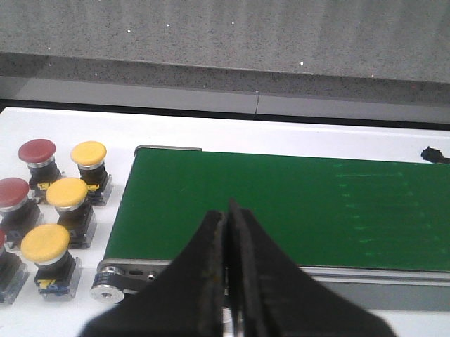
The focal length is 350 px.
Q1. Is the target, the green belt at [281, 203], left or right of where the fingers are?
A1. In this image, the green belt at [281, 203] sits on the gripper's right.

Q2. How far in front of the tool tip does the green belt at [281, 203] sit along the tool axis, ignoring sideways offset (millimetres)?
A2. Depth-wise, along the approach, the green belt at [281, 203] lies in front of the fingers by 224 mm.

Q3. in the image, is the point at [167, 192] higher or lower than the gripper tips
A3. The point at [167, 192] is higher in the image.

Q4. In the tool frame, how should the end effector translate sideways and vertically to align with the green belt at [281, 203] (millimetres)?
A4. To line the gripper up with the green belt at [281, 203] in its own frame, it should move 62 mm to the right and 104 mm down.

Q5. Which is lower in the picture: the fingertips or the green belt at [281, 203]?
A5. The fingertips are lower in the picture.

